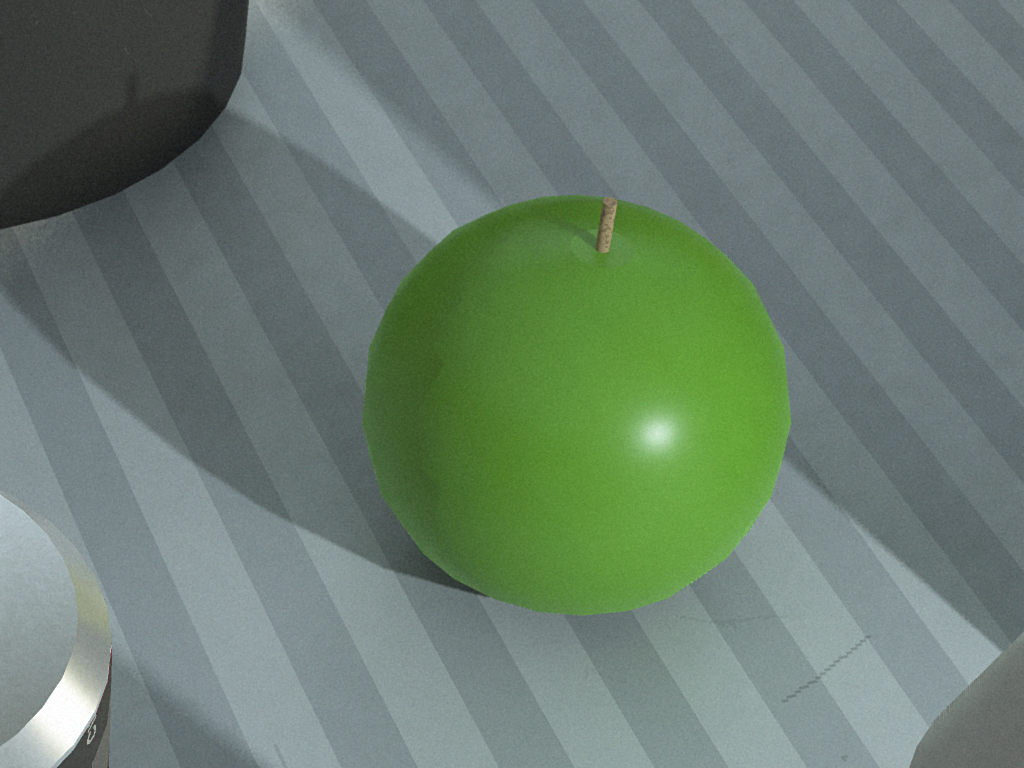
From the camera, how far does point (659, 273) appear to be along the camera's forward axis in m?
0.477

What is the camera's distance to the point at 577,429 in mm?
464

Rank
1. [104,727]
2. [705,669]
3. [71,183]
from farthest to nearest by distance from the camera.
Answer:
[71,183] > [705,669] > [104,727]

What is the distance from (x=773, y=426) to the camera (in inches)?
19.07

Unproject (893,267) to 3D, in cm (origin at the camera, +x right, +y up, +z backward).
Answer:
(8.4, 2.6, -60.6)

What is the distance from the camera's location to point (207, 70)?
604 mm

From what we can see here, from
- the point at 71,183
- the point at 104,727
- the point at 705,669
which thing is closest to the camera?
the point at 104,727

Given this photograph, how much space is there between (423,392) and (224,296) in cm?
10.9

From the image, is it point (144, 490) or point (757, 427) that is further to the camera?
point (144, 490)

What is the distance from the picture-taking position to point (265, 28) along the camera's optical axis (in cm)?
65.1

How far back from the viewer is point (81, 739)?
0.319 metres

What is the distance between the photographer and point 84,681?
0.322 meters

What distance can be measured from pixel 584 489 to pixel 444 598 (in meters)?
0.056

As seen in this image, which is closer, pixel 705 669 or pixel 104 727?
pixel 104 727

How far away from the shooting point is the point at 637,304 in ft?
1.545

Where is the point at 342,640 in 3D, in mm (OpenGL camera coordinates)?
(-31, -47, -500)

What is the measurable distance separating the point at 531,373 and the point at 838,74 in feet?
0.739

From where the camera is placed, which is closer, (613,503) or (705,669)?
(613,503)

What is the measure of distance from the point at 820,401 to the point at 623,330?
11.0cm

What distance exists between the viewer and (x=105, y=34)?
0.564 meters

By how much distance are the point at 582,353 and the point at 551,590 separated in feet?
0.146

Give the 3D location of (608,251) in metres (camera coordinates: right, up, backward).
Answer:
(0.017, 0.023, -0.479)

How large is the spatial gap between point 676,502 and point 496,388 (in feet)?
0.120
